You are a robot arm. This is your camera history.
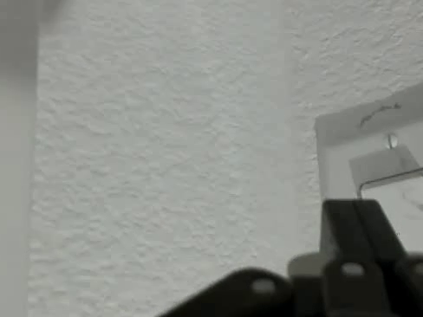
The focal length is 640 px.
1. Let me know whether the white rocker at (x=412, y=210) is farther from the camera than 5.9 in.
Yes.
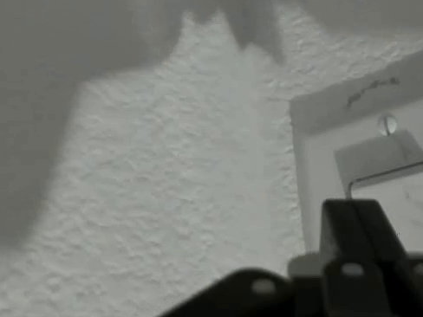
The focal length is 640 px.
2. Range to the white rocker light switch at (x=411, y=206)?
Somewhere near 7.6 in.
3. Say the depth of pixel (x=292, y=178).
Roughly 9.1 in from the viewpoint.
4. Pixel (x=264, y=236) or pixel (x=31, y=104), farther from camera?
Pixel (x=264, y=236), it's more distant.
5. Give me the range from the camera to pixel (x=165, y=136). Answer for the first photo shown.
9.8 in.
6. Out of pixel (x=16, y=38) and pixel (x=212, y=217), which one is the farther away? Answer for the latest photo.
That would be pixel (x=212, y=217).
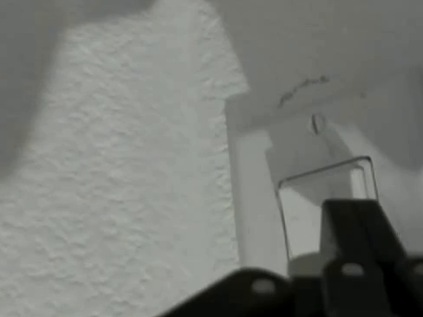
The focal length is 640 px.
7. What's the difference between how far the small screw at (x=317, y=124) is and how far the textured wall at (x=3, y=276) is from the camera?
By about 1.4 in.
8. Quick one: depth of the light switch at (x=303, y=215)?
It's 7.9 in away.
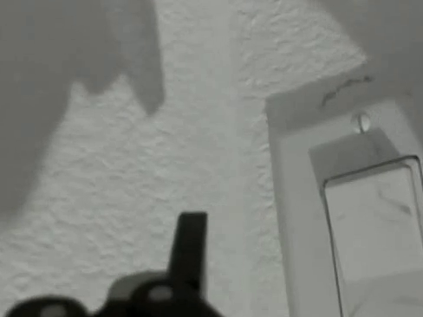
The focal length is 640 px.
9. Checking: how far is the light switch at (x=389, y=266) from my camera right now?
Close to 7.4 in.
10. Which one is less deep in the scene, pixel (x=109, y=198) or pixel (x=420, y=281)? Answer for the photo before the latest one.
The nearer one is pixel (x=420, y=281).
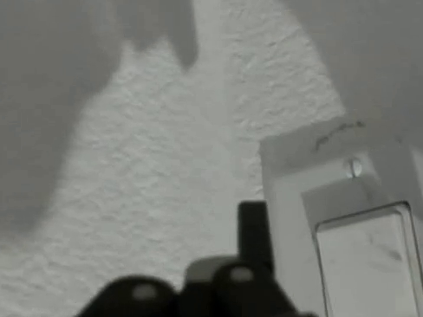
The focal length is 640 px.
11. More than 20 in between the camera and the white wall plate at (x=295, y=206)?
No.
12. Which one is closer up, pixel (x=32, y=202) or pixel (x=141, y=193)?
Pixel (x=32, y=202), it seems.
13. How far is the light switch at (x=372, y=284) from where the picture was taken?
Somewhere near 7.6 in.
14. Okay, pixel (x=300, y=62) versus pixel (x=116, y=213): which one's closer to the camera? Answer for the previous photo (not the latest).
It looks like pixel (x=116, y=213) is nearer.
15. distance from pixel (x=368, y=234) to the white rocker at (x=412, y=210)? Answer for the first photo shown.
Somewhere around 4.5 in.
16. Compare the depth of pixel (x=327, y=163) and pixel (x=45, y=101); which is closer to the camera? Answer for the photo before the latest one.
Pixel (x=45, y=101) is closest.
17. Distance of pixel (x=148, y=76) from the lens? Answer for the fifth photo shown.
I'd estimate 9.0 in.
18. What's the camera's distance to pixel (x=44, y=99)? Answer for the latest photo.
Roughly 7.5 in from the viewpoint.
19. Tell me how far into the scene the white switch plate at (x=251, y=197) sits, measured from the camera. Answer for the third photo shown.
Maybe 8.6 in.
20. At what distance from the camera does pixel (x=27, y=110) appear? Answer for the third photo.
7.5 in or so.
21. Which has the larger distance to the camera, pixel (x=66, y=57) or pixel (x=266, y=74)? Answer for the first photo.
Pixel (x=266, y=74) lies farther out.
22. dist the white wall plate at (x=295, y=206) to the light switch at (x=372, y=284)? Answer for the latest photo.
approx 1.6 in
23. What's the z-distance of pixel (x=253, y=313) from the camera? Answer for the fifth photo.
That's 4.3 in.
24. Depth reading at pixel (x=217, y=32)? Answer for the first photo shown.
I'd estimate 11.3 in.
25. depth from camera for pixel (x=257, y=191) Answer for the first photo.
The depth is 11.0 in.
